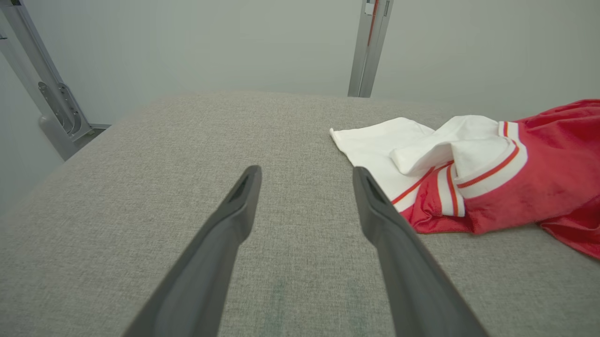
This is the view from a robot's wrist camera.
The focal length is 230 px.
(1) quick check: the spot at pixel (196, 181) or the spot at pixel (161, 138) closer to cam?
Solution: the spot at pixel (196, 181)
(2) What's the distance from my viewpoint to the spot at pixel (46, 55)? No need to be exact.
Solution: 69 cm
(3) what is distance of the spot at pixel (125, 303) to the camera
No need to be exact.
Solution: 14 cm
(4) How much further from the lens than the spot at pixel (397, 276) is the spot at pixel (250, 298)? No need to be exact.
Solution: 9 cm
(5) Estimate the true distance between the spot at pixel (161, 138) and the spot at pixel (507, 98). No need to be exact.
Solution: 94 cm
(6) In this image, is the spot at pixel (507, 98) over 41 cm away from the camera?
Solution: yes
(7) How far are the spot at pixel (46, 55) and the spot at pixel (125, 303) from each other? No need to be exact.
Solution: 100 cm
(8) Could you tell me how far apart the spot at pixel (250, 298) and the spot at pixel (397, 276) really are? No need to be exact.
Solution: 12 cm
